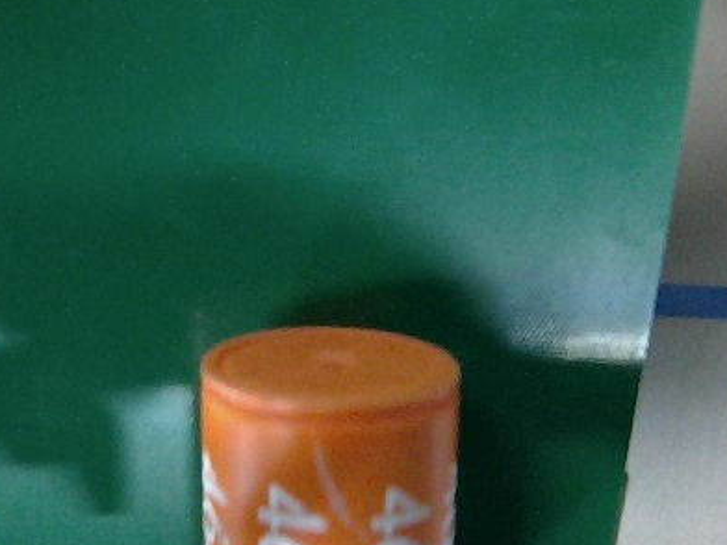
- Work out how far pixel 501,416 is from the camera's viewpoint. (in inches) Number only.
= 7.2
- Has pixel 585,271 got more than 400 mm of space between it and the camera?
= no
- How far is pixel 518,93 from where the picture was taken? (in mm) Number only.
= 169
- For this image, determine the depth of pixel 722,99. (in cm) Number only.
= 25.6
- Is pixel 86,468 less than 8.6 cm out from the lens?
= no
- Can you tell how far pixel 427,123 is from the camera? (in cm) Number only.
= 16.7
